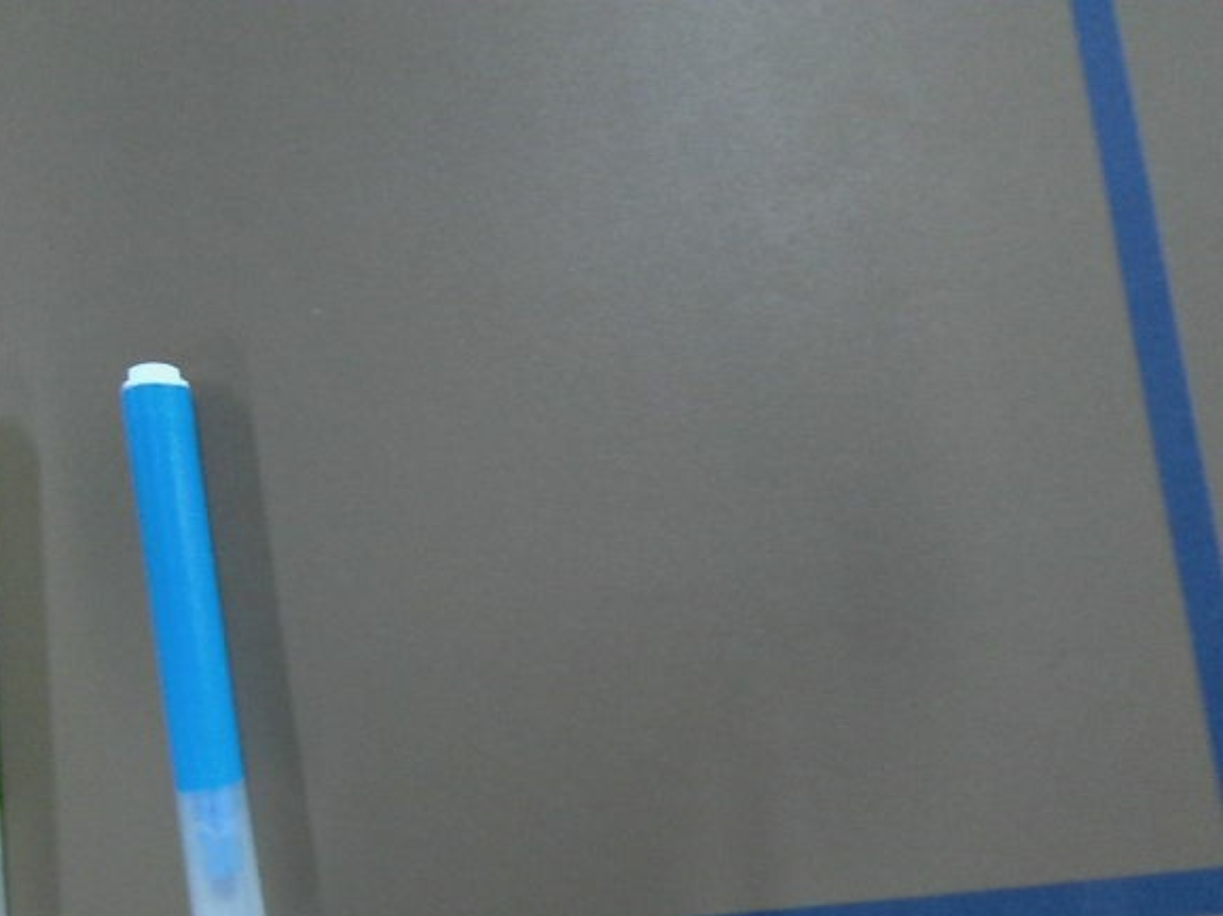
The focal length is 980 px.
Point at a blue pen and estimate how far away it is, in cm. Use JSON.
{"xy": [157, 396], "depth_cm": 20.9}
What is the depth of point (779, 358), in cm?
21.3
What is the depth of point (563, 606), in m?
0.212
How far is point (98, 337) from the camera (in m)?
0.224
